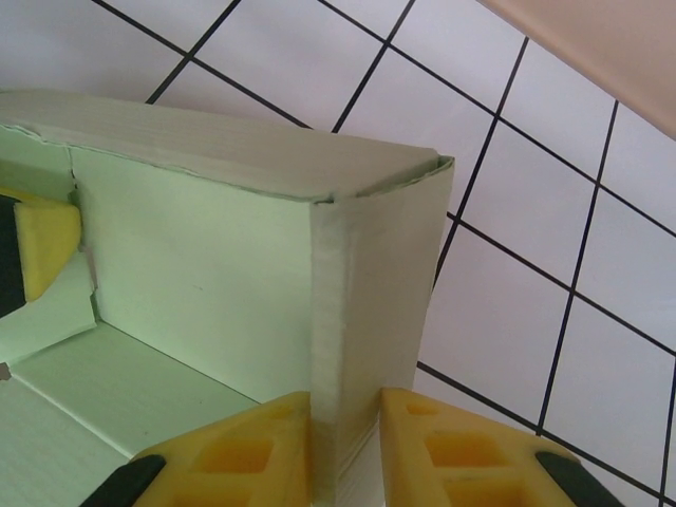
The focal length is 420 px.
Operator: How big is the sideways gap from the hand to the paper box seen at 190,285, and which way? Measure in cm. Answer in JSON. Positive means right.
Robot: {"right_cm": -5.5}
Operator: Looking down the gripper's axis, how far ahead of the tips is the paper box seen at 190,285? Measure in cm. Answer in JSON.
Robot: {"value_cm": 6.0}
